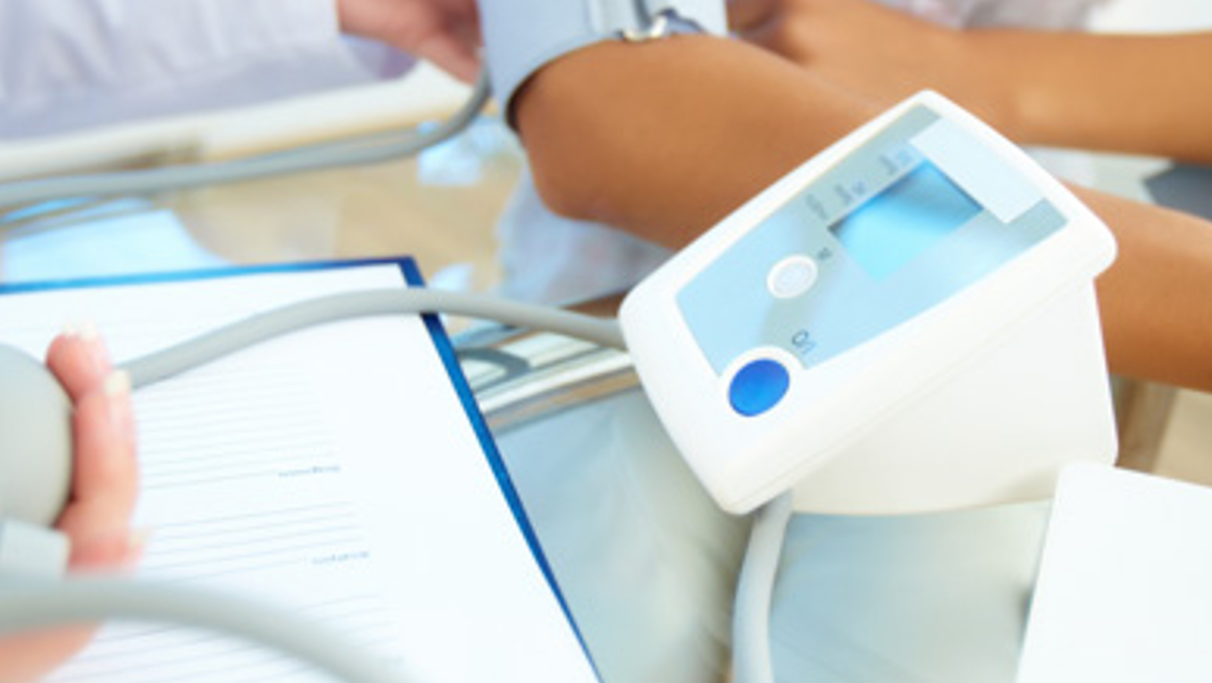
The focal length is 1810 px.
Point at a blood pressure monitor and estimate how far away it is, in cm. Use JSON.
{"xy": [884, 330], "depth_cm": 42.7}
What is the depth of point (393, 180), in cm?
69.4
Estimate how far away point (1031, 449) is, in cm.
45.9
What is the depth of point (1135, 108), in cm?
77.5
